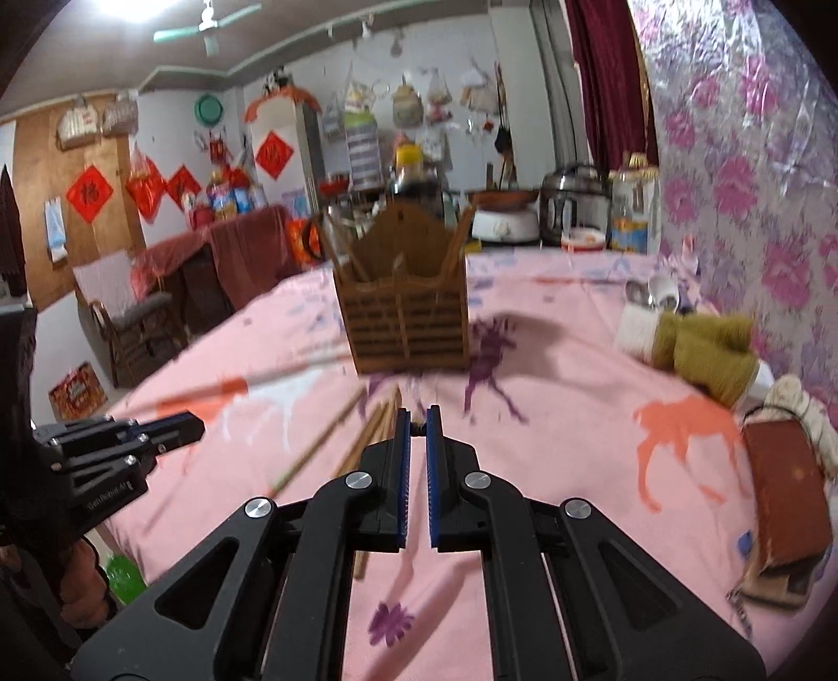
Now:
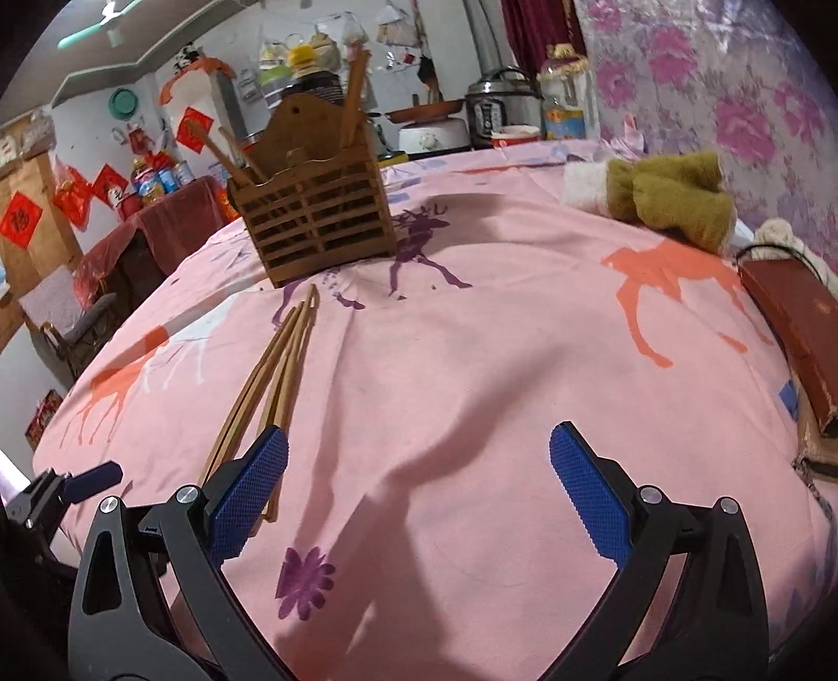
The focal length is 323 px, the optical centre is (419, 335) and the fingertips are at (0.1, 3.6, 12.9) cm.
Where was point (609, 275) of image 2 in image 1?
[636, 428]
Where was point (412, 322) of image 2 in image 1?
[480, 448]
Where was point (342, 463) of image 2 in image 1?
[420, 550]
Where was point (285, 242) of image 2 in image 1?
[376, 341]
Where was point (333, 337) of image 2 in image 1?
[415, 445]
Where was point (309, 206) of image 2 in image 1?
[403, 317]
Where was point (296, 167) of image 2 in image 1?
[398, 283]
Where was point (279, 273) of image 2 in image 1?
[365, 364]
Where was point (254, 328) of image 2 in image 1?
[340, 412]
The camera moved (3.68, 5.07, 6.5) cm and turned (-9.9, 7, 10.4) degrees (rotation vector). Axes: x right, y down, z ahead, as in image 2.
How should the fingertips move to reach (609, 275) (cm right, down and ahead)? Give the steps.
Match in image 1: (636, 428)
Lens distortion: too large to triangulate
Estimated depth ≈ 19.5 cm
Right of the camera ≈ 13.4 cm
Down from the camera ≈ -4.2 cm
Offset = (right, down, depth) - fingertips = (13.4, -4.2, 19.5) - (0.1, 3.6, 12.9) = (13.3, -7.8, 6.6) cm
Between the fingers? no
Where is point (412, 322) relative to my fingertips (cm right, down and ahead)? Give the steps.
Match in image 1: (480, 448)
Lens distortion: too large to triangulate
Estimated depth ≈ 21.7 cm
Right of the camera = (x - centre x) · depth / focal length = (412 - 419) · 21.7 / 323 = -0.5 cm
Down from the camera = (y - centre y) · depth / focal length = (322 - 335) · 21.7 / 323 = -0.9 cm
Offset = (right, down, depth) - fingertips = (-0.5, -0.9, 21.7) - (0.1, 3.6, 12.9) = (-0.6, -4.5, 8.8) cm
Between the fingers? no
